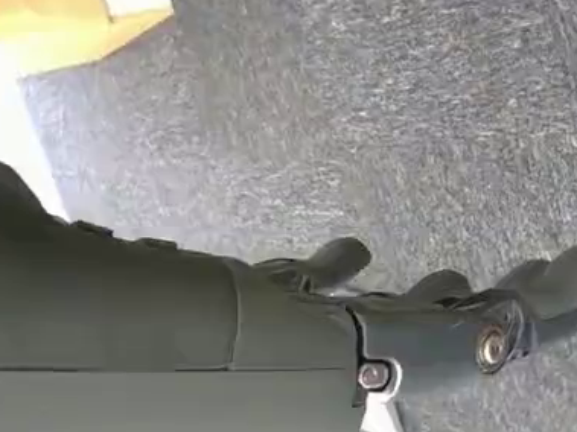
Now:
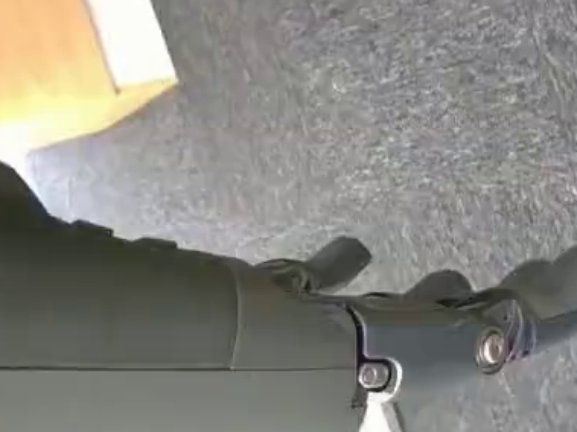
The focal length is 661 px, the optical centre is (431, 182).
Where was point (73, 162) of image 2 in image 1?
[67, 91]
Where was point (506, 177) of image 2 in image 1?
[505, 125]
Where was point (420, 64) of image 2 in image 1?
[423, 4]
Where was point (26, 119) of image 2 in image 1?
[19, 45]
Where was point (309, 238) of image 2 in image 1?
[302, 179]
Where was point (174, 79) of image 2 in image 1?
[170, 10]
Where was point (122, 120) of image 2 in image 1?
[117, 51]
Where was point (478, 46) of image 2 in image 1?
out of view
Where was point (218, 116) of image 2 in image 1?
[214, 50]
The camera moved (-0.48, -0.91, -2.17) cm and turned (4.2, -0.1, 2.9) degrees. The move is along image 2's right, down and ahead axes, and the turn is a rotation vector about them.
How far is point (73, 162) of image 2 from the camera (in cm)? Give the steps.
Match in image 1: (67, 91)
Lens distortion: small
Without the rotation = (67, 91) rotated by (-4.2, 0.1, -2.9) degrees = (68, 158)
Parallax in x = 68 - 73 = -5 px, too small to triangulate
Estimated depth ≈ 204.4 cm
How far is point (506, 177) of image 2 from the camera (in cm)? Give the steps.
Match in image 1: (505, 125)
Lens distortion: small
Without the rotation = (505, 125) rotated by (-4.2, 0.1, -2.9) degrees = (504, 170)
Parallax in y = 170 - 177 = -7 px, too small to triangulate
Estimated depth ≈ 89.2 cm
